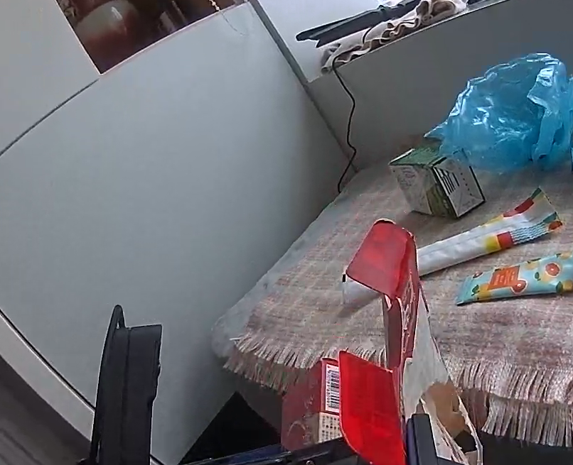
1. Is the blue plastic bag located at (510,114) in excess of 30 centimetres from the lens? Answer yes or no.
yes
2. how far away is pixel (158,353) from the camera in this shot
21.4 centimetres
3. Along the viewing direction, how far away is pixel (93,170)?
57.8 centimetres
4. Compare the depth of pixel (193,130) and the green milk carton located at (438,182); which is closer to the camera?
the green milk carton located at (438,182)
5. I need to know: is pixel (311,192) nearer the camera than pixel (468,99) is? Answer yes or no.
no
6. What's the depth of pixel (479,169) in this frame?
39.5 centimetres
